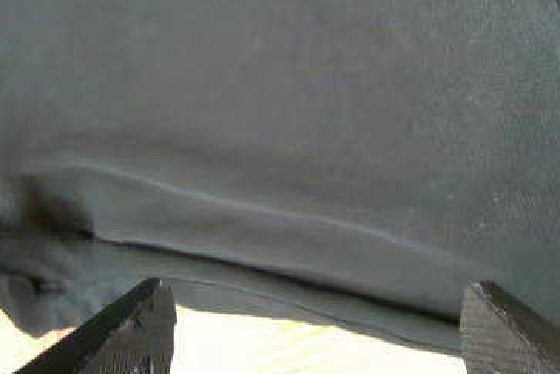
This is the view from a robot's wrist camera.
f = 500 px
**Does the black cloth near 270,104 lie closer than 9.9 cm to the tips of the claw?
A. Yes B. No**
B

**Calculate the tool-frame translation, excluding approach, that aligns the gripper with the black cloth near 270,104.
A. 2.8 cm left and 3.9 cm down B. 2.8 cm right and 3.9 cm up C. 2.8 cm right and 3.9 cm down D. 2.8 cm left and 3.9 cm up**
A

